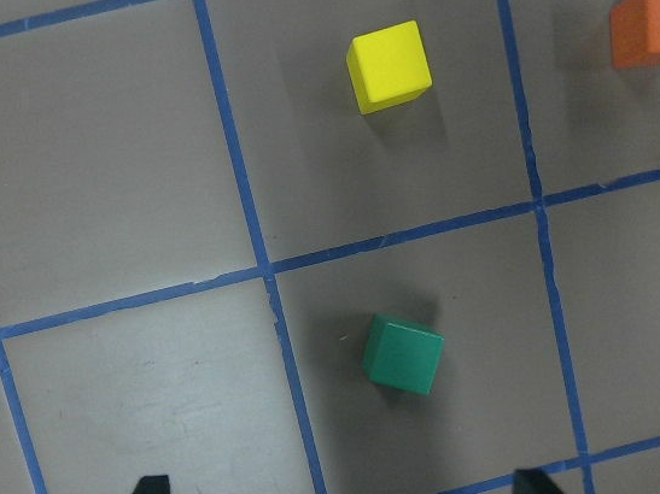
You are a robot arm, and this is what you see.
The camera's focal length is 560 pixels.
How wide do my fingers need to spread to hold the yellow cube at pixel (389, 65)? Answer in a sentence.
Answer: Measured across, the yellow cube at pixel (389, 65) comes to 0.062 metres.
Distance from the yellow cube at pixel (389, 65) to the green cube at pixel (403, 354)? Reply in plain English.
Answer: Straight-line distance, the green cube at pixel (403, 354) to the yellow cube at pixel (389, 65): 0.221 metres.
